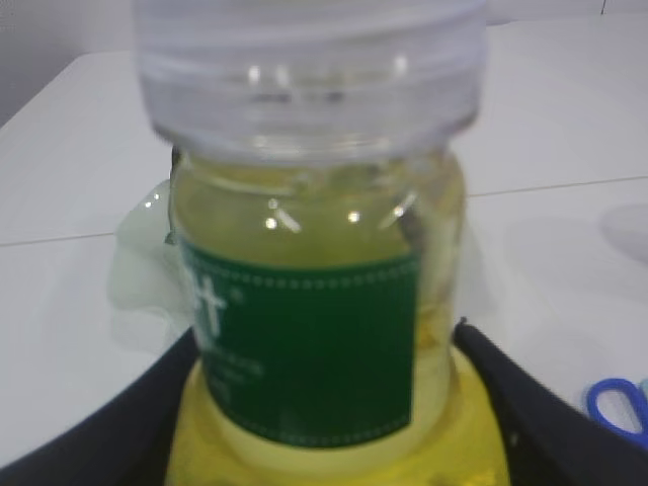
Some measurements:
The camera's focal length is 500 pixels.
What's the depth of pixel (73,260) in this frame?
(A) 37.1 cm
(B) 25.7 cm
(A) 37.1 cm

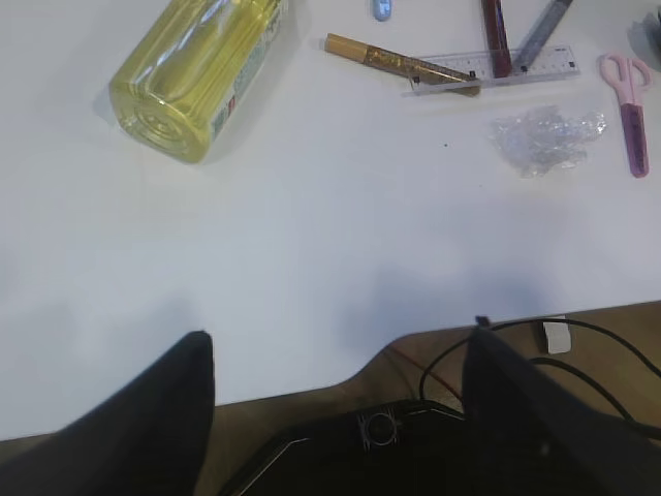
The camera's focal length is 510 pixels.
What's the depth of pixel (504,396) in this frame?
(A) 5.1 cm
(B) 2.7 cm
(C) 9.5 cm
(C) 9.5 cm

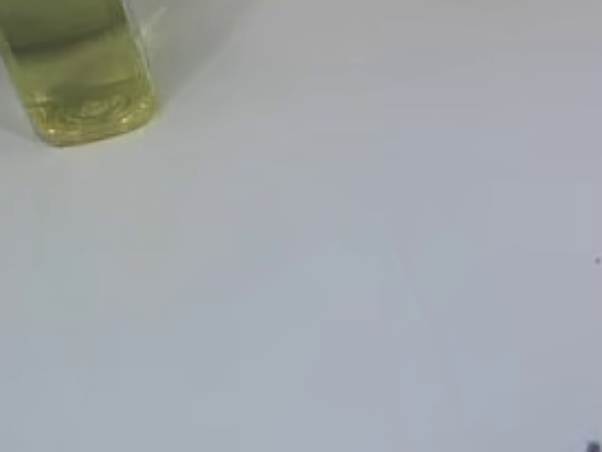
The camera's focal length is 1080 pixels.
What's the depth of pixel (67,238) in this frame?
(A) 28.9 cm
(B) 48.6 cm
(B) 48.6 cm

